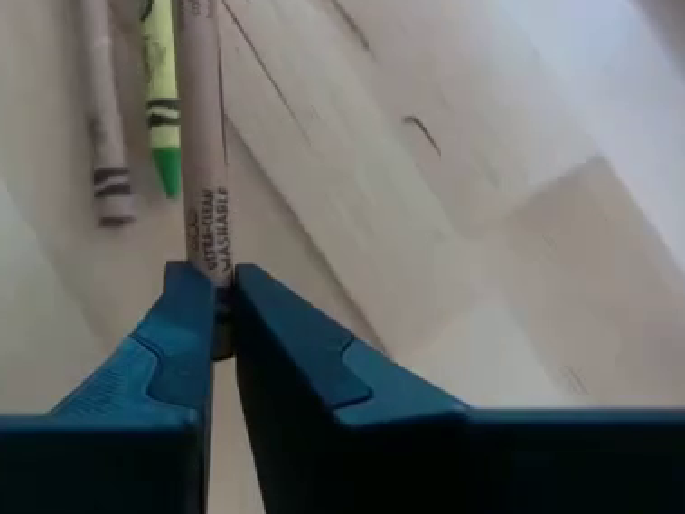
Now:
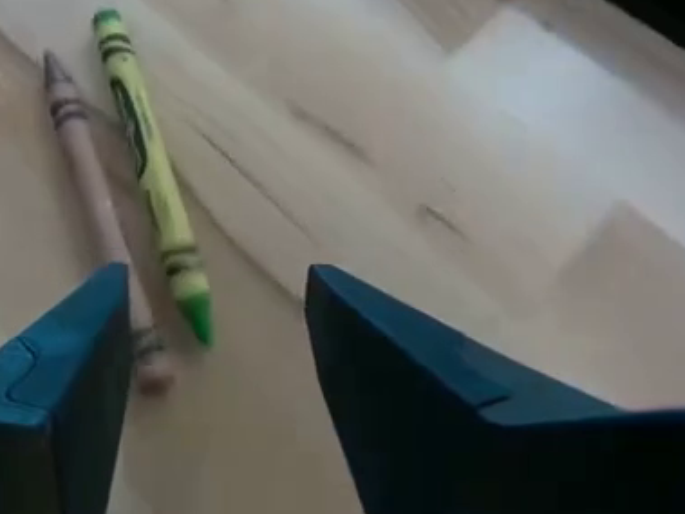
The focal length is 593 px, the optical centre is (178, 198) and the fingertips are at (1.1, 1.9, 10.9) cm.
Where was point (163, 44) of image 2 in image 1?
out of view
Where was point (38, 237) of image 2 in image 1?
[31, 61]
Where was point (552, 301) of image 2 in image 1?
[503, 235]
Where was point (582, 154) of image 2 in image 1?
[584, 100]
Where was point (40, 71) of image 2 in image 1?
out of view
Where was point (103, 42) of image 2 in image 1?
out of view
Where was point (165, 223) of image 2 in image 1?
[156, 74]
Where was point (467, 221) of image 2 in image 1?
[447, 138]
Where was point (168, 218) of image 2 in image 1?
[161, 70]
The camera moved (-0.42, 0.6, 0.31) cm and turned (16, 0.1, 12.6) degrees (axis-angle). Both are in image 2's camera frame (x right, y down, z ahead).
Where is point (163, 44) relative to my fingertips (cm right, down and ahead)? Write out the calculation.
Match in image 1: out of view, so can't triangulate
Depth by eye ≈ 16.4 cm
Right of the camera = (x - centre x) * depth / focal length = (163 - 178) * 16.4 / 593 = -0.4 cm
Down from the camera = (y - centre y) * depth / focal length = (44 - 198) * 16.4 / 593 = -4.3 cm
Offset = (right, down, depth) - fingertips = (-0.4, -4.3, 16.4) - (1.1, 1.9, 10.9) = (-1.5, -6.2, 5.5) cm
Between the fingers? no
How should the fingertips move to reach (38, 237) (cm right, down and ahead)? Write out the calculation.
Match in image 1: (31, 61)
Lens distortion: small
Corrected for the turn = (31, 61) rotated by (-16, -0.1, -12.6) degrees = (25, 262)
Parallax in y = 262 - 237 = 25 px
Pixels from centre = 262 - 198 = 64 px
Depth = (focal length * move down - pixels from centre * move ahead) / parallax = (593 * 0.6 - 64 * 0.31) / 25 = (355.8 - 19.84) / 25 = 335.96 / 25 = 13.4 cm
Right of the camera = (x - centre x) * depth / focal length = (38 - 178) * 13.4 / 593 = -3.2 cm
Down from the camera = (y - centre y) * depth / focal length = (237 - 198) * 13.4 / 593 = 0.9 cm
Offset = (right, down, depth) - fingertips = (-3.2, 0.9, 13.4) - (1.1, 1.9, 10.9) = (-4.3, -1.0, 2.5) cm
Between the fingers? no
